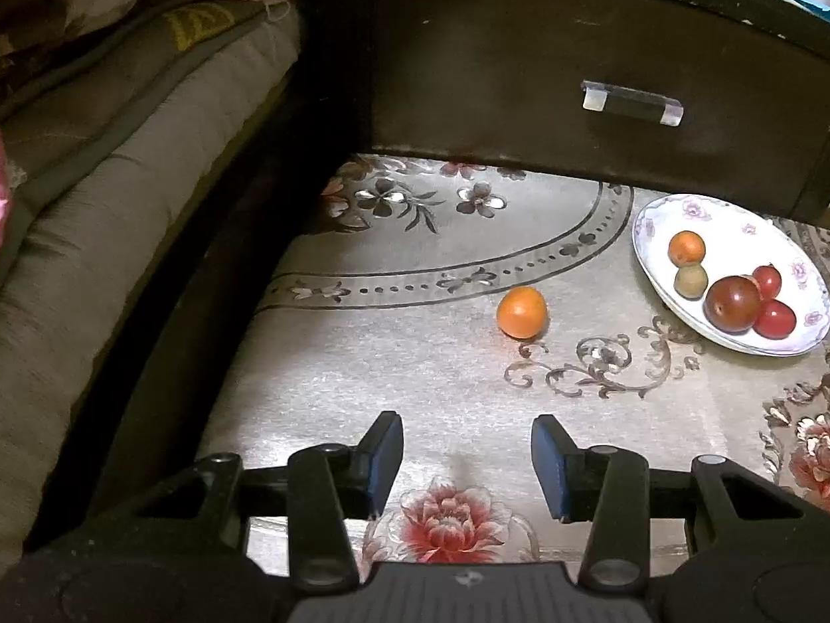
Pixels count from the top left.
Imagine wiping the image blank with a sideways stroke beginning at the right border. Does the small olive-brown round fruit located at (690, 281) vanish ahead of the centre point?
A) no
B) yes

B

One person says the small olive-brown round fruit located at (690, 281) is left of the orange located at (520, 311) in the camera view; another says right. Which word did the mistaken person use: right or left?
A) right
B) left

B

Nudging the small dark red tomato located at (775, 320) so it sits nearer the image's vertical centre line means moving it which way, left or right?
A) right
B) left

B

